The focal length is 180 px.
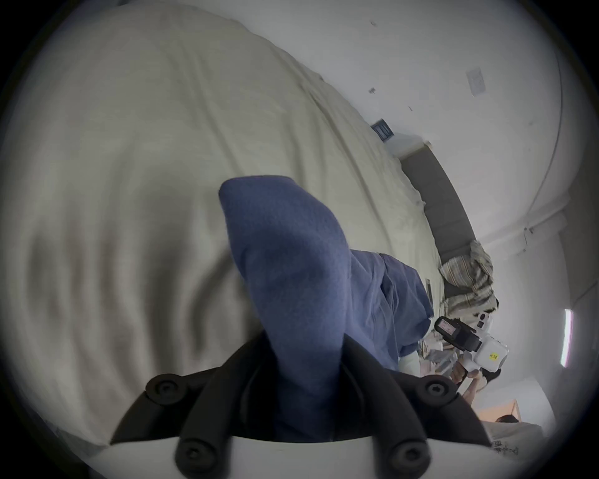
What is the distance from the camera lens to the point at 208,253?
0.10m

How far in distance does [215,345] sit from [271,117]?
0.821ft

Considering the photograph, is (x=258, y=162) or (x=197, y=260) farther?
(x=258, y=162)

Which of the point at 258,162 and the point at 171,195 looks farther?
the point at 258,162

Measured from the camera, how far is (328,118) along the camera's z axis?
0.36 meters

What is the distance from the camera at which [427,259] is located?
0.67m

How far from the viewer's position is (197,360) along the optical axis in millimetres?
79

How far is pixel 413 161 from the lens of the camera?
1.06 m

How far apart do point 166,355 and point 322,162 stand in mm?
278

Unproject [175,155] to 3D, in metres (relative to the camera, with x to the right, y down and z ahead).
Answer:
(-0.093, -0.063, 0.102)

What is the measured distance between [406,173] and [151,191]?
1.39 m

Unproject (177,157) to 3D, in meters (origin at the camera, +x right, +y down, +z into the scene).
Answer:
(-0.091, -0.061, 0.103)

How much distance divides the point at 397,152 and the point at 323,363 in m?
1.56

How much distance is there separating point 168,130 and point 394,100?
4.161 ft

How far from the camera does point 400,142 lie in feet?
3.58

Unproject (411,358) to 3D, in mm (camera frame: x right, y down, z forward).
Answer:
(336, 358, 391)

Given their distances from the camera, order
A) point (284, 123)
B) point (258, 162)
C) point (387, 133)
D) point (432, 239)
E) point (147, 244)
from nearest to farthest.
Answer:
point (147, 244)
point (258, 162)
point (284, 123)
point (432, 239)
point (387, 133)

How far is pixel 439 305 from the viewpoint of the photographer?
0.65 m

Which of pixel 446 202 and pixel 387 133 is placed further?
pixel 387 133

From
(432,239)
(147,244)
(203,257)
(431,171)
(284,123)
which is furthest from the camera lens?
(431,171)

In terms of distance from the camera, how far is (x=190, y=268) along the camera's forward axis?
3.70 inches

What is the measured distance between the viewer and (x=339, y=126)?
39.6 cm

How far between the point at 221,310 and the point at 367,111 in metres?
1.28
